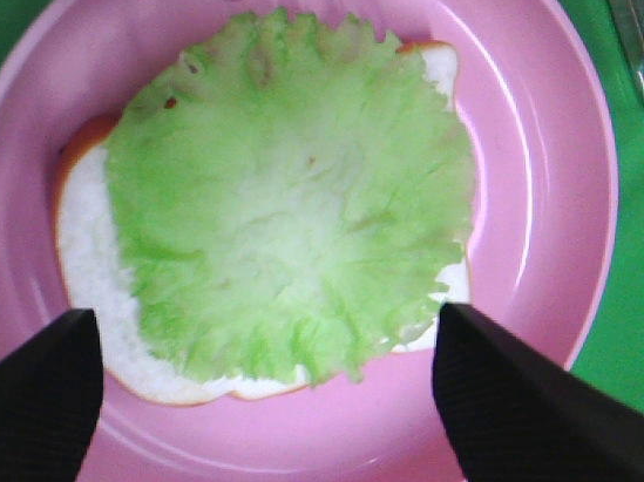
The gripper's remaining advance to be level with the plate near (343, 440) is 71 millimetres.
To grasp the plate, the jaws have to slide right.
